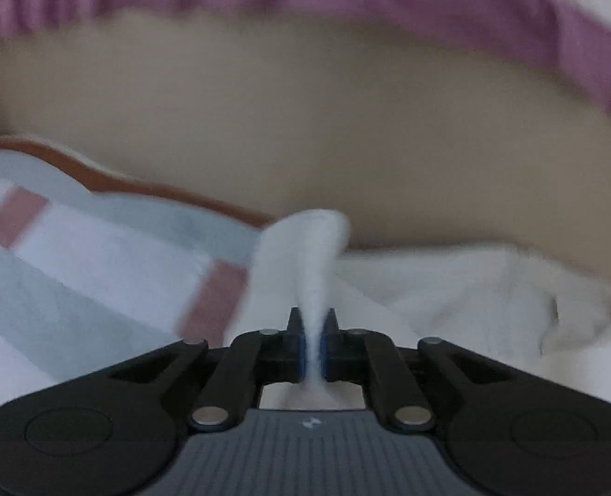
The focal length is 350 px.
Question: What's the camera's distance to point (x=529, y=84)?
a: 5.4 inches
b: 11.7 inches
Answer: a: 5.4 inches

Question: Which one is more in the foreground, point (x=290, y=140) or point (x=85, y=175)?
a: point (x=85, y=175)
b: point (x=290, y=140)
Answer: b: point (x=290, y=140)

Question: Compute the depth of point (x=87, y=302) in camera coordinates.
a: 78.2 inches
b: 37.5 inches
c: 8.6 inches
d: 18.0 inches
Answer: c: 8.6 inches

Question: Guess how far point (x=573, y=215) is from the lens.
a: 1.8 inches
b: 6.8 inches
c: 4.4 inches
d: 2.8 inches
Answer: b: 6.8 inches

